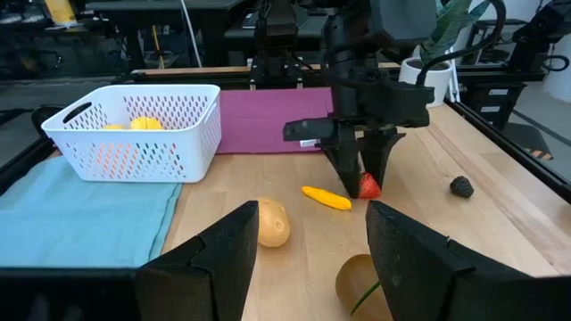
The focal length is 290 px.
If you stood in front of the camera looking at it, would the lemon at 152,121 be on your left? no
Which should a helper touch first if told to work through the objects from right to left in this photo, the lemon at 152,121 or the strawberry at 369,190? the strawberry
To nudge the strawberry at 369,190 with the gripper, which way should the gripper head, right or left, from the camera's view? right
